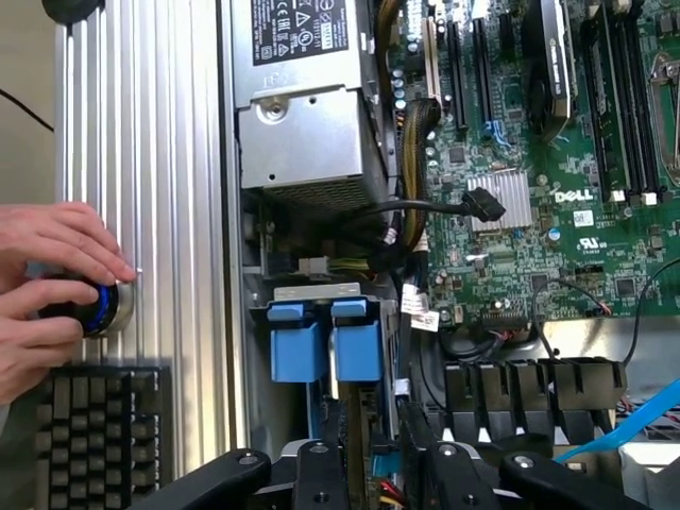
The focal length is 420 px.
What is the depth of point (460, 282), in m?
0.328
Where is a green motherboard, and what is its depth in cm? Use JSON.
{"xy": [589, 239], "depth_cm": 31.4}
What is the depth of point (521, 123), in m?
0.331
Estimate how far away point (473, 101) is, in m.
0.339
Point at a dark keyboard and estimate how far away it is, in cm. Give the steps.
Position in the image: (104, 417)
Edge pixels: (36, 437), (171, 437)
Size in the image = 171 - 36 = 135 px
Actual size ≈ 12.4 cm
Distance from the camera = focal length × actual size / size in the image = 420 × 12.4 / 135 = 38.6 cm
